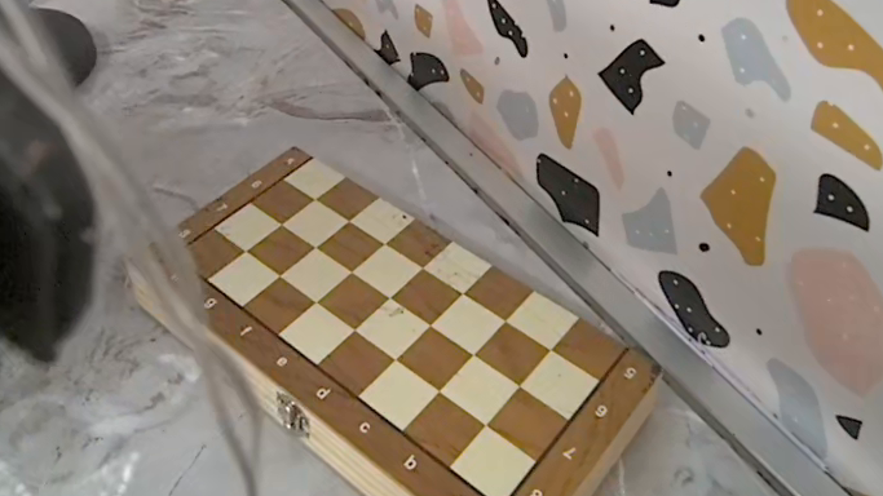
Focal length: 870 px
Ignore everything else; how wide is the chessboard @ (441,380)? No need to be exact.
12 centimeters
Depth of the chessboard @ (441,380) from the viewer? No need to be exact.
39 centimeters
What would a ruler say the chessboard @ (441,380) is, lengthwise? No need to be exact.
24 centimeters
